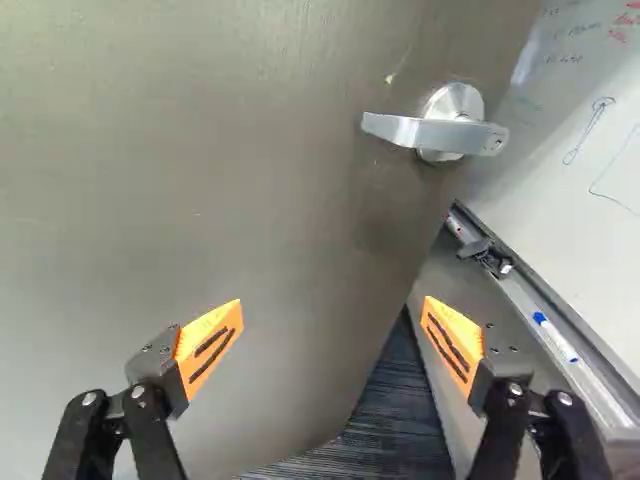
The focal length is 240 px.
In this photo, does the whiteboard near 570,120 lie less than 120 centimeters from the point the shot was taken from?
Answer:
Yes
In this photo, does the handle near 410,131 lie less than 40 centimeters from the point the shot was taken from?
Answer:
Yes
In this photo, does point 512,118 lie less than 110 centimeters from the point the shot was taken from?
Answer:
Yes
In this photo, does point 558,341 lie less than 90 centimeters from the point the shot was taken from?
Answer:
Yes
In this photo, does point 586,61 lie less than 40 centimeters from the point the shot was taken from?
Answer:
No
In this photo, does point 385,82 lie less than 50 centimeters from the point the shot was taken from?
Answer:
Yes
